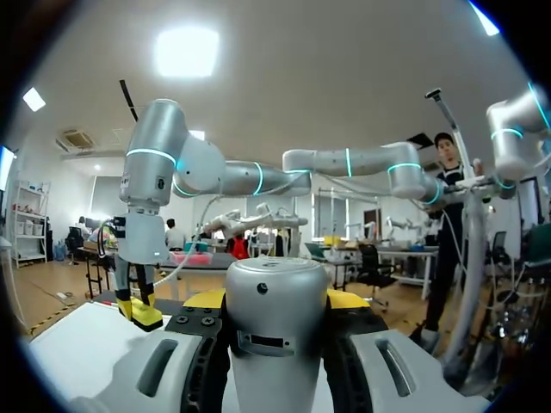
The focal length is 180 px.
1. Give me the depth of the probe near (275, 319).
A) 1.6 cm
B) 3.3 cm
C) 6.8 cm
C
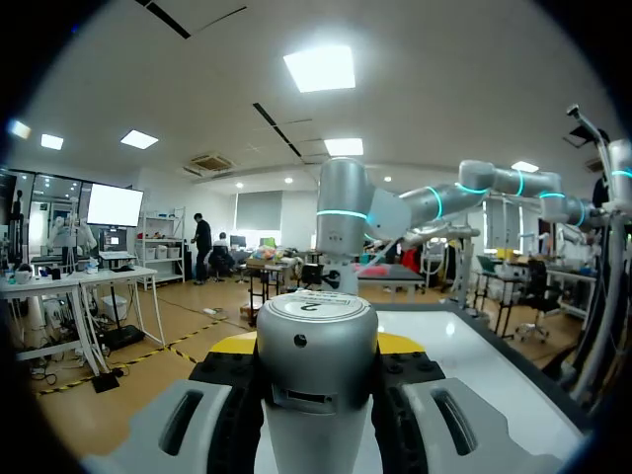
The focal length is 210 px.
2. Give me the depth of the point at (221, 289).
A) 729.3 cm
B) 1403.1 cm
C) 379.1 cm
C
